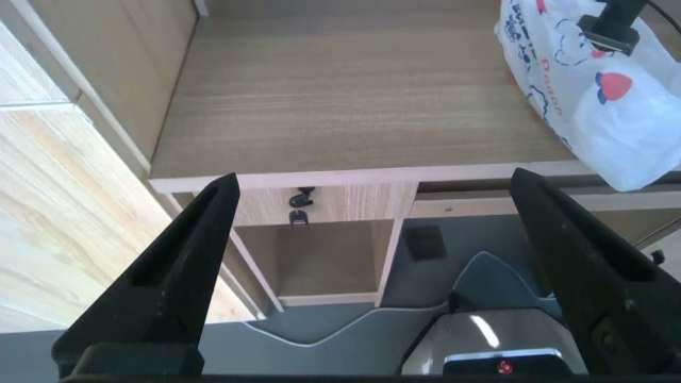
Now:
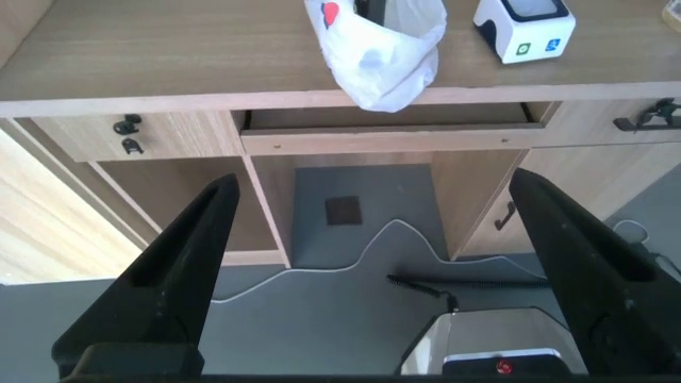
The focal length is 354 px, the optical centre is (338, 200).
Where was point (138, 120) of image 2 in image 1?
[310, 191]
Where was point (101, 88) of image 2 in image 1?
[287, 161]
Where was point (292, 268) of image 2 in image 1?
[380, 307]
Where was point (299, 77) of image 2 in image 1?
[511, 144]
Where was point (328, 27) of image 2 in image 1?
[605, 102]
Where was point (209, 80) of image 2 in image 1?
[409, 149]
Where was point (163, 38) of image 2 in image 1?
[331, 93]
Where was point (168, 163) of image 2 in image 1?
hidden
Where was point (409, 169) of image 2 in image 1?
hidden
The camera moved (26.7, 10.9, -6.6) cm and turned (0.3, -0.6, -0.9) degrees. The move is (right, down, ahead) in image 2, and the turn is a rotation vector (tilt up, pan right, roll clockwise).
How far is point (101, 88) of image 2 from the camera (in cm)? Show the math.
Same point in image 1: (287, 161)
Lens distortion: small
Corrected for the turn = (287, 161) rotated by (-0.3, 0.6, 0.9) degrees = (291, 162)
Disparity in x = 291 - 101 = 190 px
Pixels from centre = 291 - 338 = -47 px
Depth = (focal length * move right - pixels from centre * move ahead) / disparity = (354 * 26.7 - (-47) * (-6.6)) / 190 = (9451.8 - 310.2) / 190 = 9141.6 / 190 = 48.1 cm
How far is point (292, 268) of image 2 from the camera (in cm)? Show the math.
Same point in image 1: (380, 307)
Lens distortion: small
Corrected for the turn = (380, 307) rotated by (-0.3, 0.6, 0.9) degrees = (382, 310)
Disparity in x = 382 - 292 = 90 px
Pixels from centre = 382 - 338 = 44 px
Depth = (focal length * move right - pixels from centre * move ahead) / disparity = (354 * 26.7 - 44 * (-6.6)) / 90 = (9451.8 - (-290.4)) / 90 = 9742.2 / 90 = 108.2 cm
